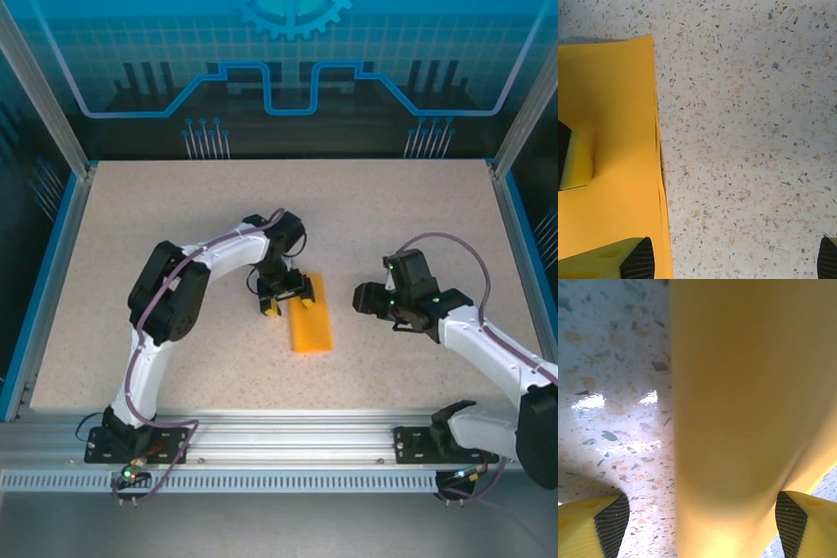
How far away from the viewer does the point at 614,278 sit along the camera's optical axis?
0.229ft

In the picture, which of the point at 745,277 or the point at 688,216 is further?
the point at 688,216

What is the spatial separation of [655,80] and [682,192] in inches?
3.11

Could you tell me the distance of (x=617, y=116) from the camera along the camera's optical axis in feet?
0.747

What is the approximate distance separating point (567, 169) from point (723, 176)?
89 millimetres

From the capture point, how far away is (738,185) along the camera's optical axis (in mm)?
182

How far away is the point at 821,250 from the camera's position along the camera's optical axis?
0.288ft

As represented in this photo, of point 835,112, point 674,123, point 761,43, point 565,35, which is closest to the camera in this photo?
point 835,112

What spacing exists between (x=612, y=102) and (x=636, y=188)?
0.216 ft

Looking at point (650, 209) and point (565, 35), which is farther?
point (565, 35)

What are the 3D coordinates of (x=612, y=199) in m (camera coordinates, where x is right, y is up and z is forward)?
(-0.061, -0.044, 0.226)

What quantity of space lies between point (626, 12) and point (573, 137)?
10.5 cm

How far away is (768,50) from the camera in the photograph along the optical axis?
0.583ft

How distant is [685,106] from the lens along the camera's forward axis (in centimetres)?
20.2

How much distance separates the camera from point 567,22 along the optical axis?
0.260m

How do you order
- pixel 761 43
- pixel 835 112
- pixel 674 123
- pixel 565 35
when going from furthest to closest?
pixel 565 35
pixel 674 123
pixel 761 43
pixel 835 112

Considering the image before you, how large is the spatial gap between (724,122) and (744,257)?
0.268 feet

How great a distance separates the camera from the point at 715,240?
0.187 m

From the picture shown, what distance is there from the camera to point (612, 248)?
0.085 meters

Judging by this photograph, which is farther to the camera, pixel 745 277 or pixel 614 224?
pixel 614 224

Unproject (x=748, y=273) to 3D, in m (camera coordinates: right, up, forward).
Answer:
(0.030, -0.078, 0.175)

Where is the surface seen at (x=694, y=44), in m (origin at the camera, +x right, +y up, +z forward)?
(-0.002, 0.063, 0.202)

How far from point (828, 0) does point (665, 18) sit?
108mm
